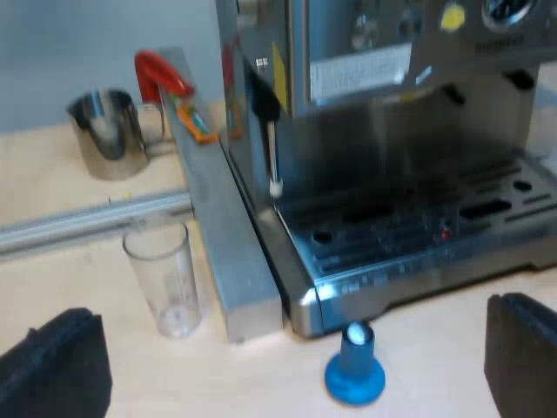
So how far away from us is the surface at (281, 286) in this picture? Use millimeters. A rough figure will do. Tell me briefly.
475 millimeters or so.
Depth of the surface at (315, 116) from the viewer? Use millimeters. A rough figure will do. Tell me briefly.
Its depth is about 489 millimeters.
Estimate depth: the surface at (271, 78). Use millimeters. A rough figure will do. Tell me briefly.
Roughly 371 millimeters from the viewpoint.
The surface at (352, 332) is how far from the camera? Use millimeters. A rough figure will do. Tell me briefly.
406 millimeters.
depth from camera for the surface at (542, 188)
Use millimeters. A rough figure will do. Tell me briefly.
548 millimeters from the camera.
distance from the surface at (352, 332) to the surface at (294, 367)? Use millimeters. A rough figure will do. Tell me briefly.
83 millimeters or so.
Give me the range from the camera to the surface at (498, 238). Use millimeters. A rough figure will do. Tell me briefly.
About 498 millimeters from the camera.
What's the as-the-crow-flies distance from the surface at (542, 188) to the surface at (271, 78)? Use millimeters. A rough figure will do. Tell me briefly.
About 333 millimeters, straight-line.
